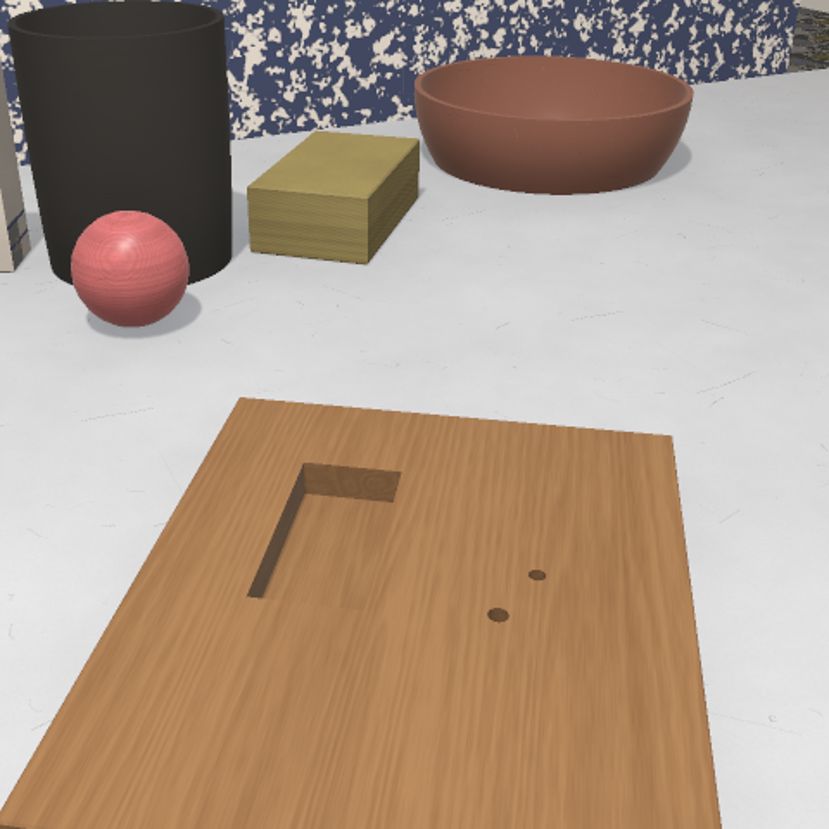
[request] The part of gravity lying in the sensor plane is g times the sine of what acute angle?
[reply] Roughly 60°
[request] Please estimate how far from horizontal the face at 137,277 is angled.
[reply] Roughly 77°
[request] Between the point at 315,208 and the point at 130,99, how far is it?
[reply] Roughly 9.2 centimeters
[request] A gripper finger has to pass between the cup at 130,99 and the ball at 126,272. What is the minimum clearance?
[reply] Roughly 0.6 centimeters
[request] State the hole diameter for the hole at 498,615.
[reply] Roughly 0.5 centimeters
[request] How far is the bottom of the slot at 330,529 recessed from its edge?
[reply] Roughly 1.0 centimeters
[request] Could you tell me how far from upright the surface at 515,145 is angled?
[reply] Roughly 11°
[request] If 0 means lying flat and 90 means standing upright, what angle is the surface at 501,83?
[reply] Roughly 79°
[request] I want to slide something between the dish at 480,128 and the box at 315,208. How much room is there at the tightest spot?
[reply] Roughly 2.7 centimeters
